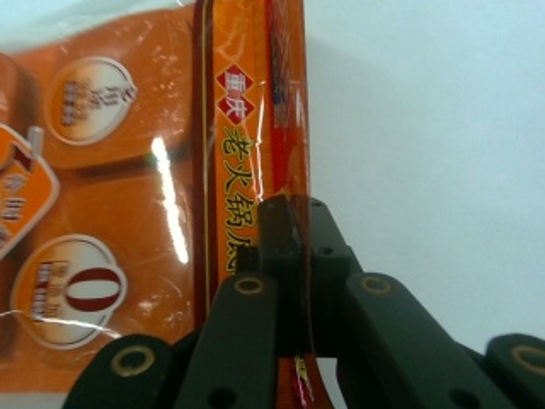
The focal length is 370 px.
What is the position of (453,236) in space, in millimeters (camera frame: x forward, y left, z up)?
(153, -73, -13)

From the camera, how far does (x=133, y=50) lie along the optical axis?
0.140 meters

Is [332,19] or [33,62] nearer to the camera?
[33,62]

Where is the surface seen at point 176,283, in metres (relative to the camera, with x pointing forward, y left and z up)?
(0.122, 0.032, -0.026)

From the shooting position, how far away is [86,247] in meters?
0.128

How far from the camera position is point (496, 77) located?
0.168 m

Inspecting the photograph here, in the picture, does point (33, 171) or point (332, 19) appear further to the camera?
point (332, 19)

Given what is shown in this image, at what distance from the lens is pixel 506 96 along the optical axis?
0.543 ft

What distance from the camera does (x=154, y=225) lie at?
13.1 centimetres

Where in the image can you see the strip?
(263, 128)

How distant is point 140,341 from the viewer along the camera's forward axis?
0.059m

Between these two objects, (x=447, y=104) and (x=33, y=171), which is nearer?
(x=33, y=171)

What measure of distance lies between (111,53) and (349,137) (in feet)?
0.334

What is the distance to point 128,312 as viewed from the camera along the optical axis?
0.412ft

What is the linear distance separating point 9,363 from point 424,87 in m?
0.196

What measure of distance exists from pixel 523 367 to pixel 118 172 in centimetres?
12.6

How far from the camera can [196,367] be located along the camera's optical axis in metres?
0.052

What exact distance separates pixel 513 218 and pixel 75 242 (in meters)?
0.169
